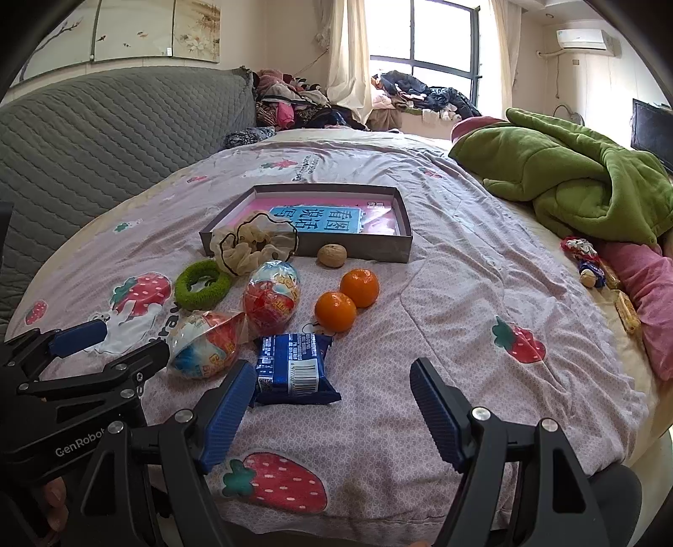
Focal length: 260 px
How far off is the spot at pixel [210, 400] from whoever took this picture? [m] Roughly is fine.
Looks like 0.08m.
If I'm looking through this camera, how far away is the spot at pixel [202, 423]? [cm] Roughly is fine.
Maybe 7cm.
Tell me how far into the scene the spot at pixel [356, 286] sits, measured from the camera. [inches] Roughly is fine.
I'd estimate 10in.
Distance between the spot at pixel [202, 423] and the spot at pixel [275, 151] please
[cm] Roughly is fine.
Around 99cm, point to point.
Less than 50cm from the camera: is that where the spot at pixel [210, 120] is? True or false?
false
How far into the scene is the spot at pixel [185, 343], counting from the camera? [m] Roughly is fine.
That's 0.17m.
